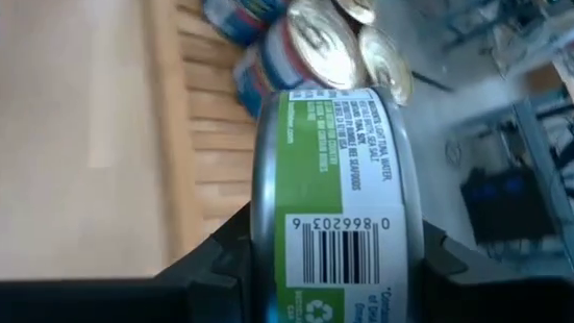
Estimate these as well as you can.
Question: How far do you reckon the green-labelled tin at pixel (x=335, y=187) is from the surface at (x=6, y=112)? Use centimetres.
Answer: 21.7 centimeters

Question: The green-labelled tin at pixel (x=335, y=187) — depth? Use centimetres.
Answer: 7.2 centimeters

Question: Looking at this photo, is the surface at (x=550, y=154) or the surface at (x=36, y=54) farther from where the picture was taken?
Answer: the surface at (x=550, y=154)

Question: Checking: how far is the surface at (x=243, y=264) from my camera right now? Use centimetres.
Answer: 6.3 centimeters

Question: Next: the surface at (x=449, y=216) or the surface at (x=5, y=162), which is closer to the camera?
Answer: the surface at (x=5, y=162)

Question: Tell me how far it is between the surface at (x=449, y=216) and the surface at (x=243, y=264). Use centimetres.
Answer: 247.2 centimeters

